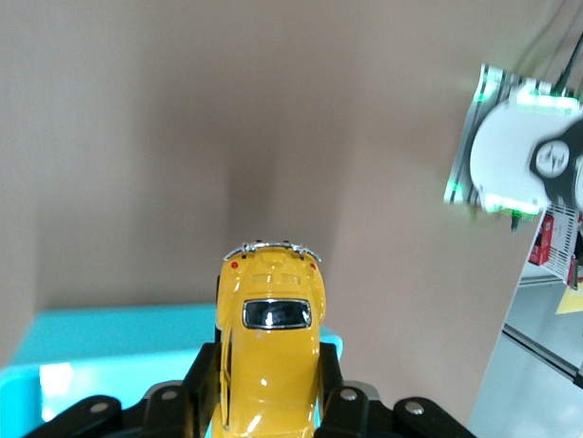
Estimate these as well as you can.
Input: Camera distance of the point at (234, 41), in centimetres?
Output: The camera is 34.9cm from the point at (234, 41).
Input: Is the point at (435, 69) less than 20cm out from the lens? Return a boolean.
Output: False
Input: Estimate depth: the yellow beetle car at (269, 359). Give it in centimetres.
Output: Estimated at 14.0cm.
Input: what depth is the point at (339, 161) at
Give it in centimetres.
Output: I'd estimate 43.9cm.
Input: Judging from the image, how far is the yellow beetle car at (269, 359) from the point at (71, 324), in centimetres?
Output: It comes to 26.8cm.
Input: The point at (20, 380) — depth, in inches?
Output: Somewhere near 11.6in.
